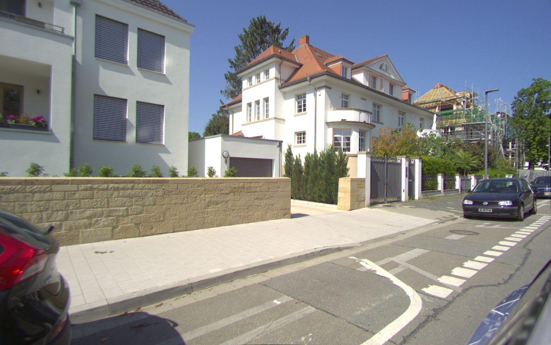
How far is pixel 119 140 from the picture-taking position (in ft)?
37.6

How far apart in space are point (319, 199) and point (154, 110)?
823 cm

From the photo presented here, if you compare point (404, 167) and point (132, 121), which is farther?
point (404, 167)

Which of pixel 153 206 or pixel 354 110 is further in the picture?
pixel 354 110

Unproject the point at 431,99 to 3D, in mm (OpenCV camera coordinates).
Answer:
(23304, -9808, 41535)

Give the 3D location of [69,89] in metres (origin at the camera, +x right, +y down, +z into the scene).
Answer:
(-7.34, -2.77, 10.34)

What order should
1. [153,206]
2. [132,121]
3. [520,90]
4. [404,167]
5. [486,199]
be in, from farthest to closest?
[520,90], [404,167], [132,121], [486,199], [153,206]

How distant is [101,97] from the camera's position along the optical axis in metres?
11.1

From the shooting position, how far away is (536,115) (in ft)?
159

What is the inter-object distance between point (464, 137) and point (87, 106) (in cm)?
4074

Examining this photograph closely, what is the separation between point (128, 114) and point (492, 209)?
13.9 meters

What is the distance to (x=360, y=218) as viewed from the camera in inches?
382

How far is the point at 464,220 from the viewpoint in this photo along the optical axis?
1013 cm

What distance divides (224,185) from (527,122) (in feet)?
202

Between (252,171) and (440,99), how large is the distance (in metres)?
38.2

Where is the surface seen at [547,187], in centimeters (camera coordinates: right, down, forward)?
(1799, 115, 1861)

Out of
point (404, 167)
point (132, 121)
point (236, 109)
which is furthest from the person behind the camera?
point (236, 109)

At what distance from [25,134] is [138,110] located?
4171 mm

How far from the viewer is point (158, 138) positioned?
12484 mm

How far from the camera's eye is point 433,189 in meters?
16.8

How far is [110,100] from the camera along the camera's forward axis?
11.3 meters

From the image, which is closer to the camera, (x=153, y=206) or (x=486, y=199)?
(x=153, y=206)

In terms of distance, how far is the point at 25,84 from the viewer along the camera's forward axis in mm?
9932
